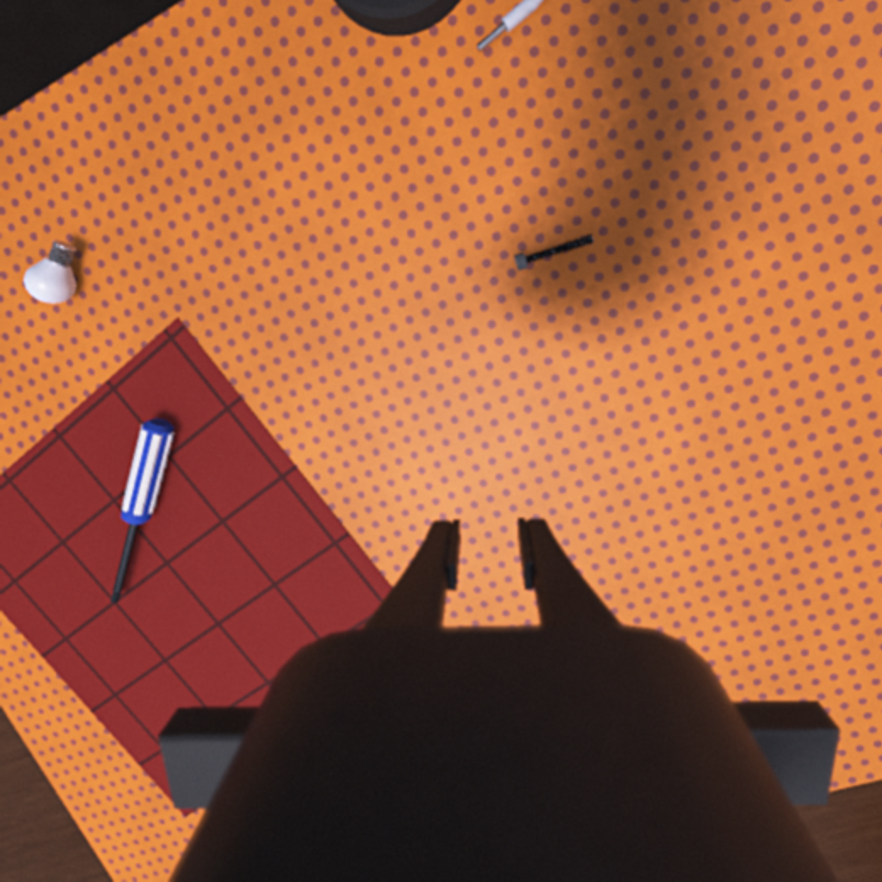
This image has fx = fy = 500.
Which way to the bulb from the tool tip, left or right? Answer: Easy: left.
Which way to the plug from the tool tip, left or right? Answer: Easy: right.
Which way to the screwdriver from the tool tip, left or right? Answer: Easy: left.
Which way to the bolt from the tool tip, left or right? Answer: Easy: right.
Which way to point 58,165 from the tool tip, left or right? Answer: Easy: left.
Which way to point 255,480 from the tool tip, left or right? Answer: Easy: left.
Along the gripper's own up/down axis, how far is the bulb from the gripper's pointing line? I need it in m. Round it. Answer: Looks like 0.07 m up.
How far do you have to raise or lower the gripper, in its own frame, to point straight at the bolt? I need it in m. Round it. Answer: Jog 0.08 m up.
